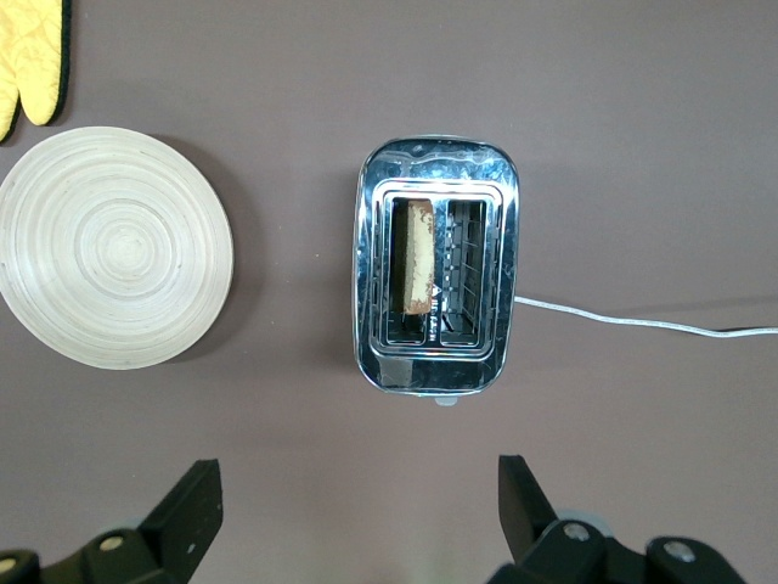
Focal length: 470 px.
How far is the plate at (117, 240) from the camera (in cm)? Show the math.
Actual size ~ 30.1 cm
Edges: (116, 128), (116, 369)
Size in pixels = 369 - 128 = 241 px
Distance = focal length * actual size / size in pixels = 470 * 30.1 / 241 = 58.7 cm
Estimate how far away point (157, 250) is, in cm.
60.9
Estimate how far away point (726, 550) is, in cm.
69.2
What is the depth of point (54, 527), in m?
0.68
